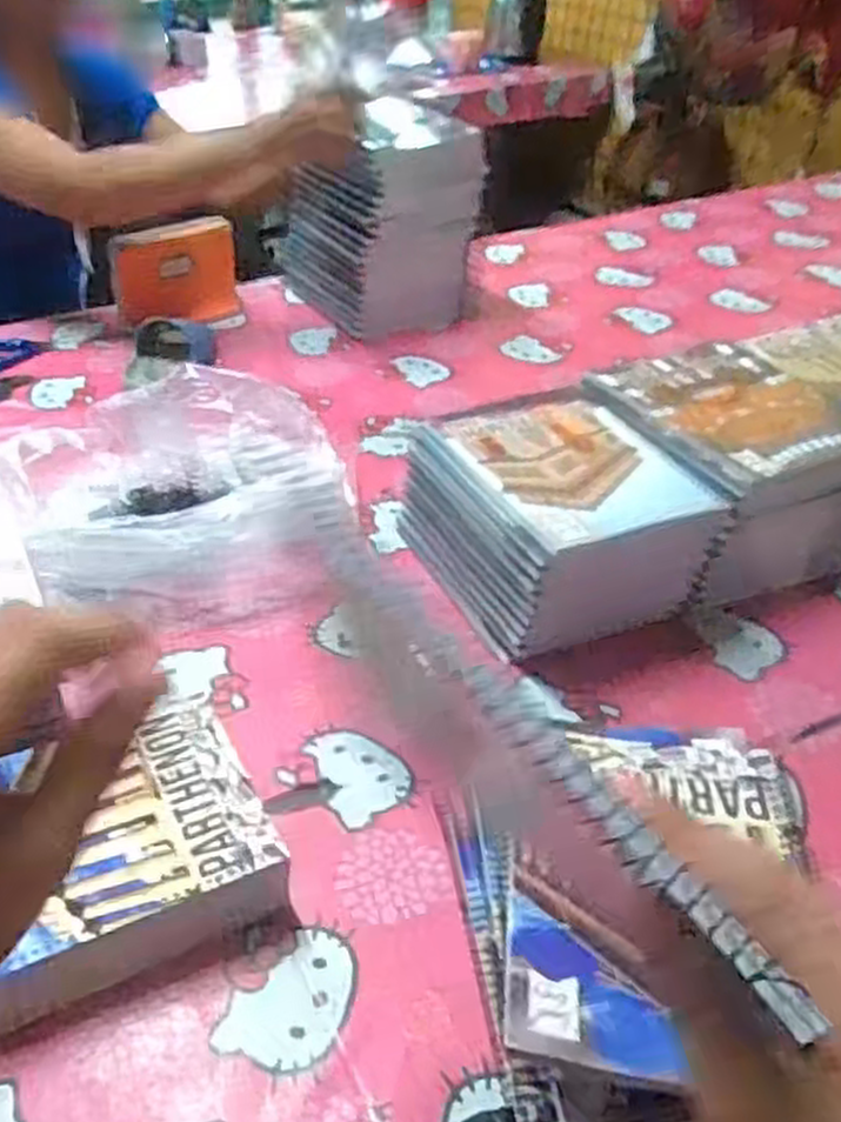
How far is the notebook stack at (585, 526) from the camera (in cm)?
74.5
